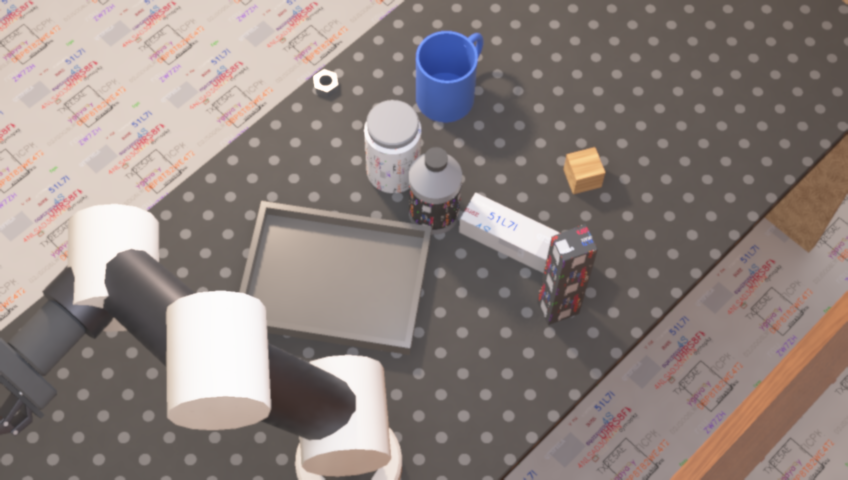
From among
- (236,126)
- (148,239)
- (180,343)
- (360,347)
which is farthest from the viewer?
(236,126)

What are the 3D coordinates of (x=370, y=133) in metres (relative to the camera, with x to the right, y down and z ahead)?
(-0.070, -0.139, 1.805)

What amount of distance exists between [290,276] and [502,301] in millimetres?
286

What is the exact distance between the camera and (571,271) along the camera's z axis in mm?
1693

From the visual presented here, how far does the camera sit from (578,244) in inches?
65.46

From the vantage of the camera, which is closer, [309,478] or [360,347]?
[309,478]

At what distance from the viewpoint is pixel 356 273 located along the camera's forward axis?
6.104 feet

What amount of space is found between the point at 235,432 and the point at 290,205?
1.049 feet

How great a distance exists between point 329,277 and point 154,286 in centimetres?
45.4

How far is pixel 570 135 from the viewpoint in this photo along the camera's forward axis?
196.2 cm

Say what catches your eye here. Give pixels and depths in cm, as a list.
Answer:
- block [584,170]: 189.0 cm

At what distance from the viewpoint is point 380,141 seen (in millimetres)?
1800

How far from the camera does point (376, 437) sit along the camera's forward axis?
4.987 ft

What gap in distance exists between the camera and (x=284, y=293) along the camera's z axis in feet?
6.058

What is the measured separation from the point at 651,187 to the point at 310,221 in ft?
1.562

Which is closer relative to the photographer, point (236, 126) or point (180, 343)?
point (180, 343)

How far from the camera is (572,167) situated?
6.207ft

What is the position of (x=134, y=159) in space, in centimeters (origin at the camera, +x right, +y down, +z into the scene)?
(-56.2, -15.6, 268.3)
